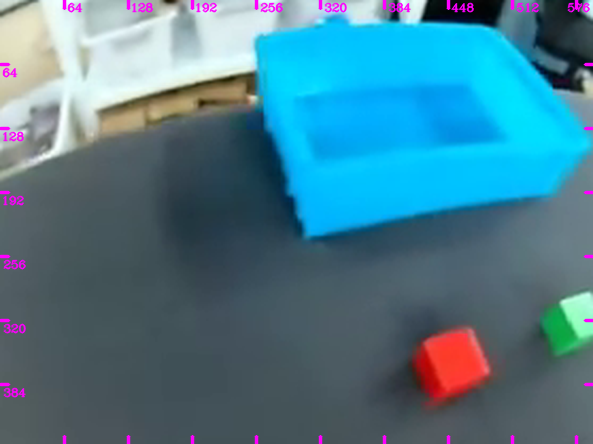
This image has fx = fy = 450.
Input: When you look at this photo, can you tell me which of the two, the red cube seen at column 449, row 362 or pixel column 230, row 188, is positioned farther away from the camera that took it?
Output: pixel column 230, row 188
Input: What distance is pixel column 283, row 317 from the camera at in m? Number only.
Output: 0.274
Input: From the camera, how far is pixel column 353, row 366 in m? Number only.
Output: 0.254
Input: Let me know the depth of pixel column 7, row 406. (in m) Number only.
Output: 0.232
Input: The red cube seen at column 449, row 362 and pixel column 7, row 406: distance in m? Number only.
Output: 0.280
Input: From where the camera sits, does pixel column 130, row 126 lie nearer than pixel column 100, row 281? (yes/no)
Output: no
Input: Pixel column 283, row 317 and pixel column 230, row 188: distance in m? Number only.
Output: 0.115
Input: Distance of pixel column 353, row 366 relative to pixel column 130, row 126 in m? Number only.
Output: 1.472
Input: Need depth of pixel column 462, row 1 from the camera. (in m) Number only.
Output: 1.529
